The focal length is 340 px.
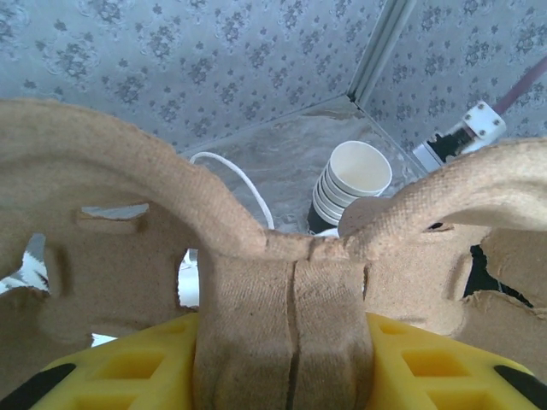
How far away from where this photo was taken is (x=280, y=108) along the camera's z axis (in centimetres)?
75.7

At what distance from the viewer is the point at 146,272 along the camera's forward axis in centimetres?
9.0

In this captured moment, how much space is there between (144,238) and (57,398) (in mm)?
40

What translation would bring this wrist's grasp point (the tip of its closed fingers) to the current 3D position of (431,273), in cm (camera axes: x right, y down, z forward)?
(4.9, -1.3, 1.7)

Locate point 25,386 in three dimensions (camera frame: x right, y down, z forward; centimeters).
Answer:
(-4.3, 3.1, 5.7)

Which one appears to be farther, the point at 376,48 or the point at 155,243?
the point at 376,48

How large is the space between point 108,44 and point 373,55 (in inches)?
22.56

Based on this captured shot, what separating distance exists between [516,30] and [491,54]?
49mm

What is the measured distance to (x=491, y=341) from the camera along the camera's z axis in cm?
11.1

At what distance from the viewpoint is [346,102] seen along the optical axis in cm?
82.3

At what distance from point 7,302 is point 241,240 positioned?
7.3 centimetres

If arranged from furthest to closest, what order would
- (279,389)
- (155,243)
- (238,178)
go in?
1. (238,178)
2. (155,243)
3. (279,389)

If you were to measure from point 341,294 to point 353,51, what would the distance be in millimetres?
783

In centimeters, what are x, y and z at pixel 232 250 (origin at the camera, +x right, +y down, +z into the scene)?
(-0.9, 0.9, 6.4)

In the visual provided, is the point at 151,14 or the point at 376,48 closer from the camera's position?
the point at 151,14

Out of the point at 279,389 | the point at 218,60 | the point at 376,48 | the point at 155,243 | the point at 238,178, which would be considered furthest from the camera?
the point at 376,48

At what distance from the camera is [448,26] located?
0.63m

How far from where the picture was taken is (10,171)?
0.210ft

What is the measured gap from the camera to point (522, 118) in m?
0.59

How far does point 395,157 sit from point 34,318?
0.75 meters

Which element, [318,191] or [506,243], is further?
[318,191]

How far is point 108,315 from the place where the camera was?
9.7 cm

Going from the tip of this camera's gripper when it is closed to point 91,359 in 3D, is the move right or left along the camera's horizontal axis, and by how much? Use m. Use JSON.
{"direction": "left", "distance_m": 0.038}

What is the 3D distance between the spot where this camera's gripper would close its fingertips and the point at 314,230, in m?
0.48

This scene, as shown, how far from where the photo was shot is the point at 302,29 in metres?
0.61

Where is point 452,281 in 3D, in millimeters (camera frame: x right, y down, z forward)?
(60, 26, 114)

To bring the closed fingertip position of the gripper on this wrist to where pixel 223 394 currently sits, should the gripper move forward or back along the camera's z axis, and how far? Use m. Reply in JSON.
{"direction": "back", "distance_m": 0.031}
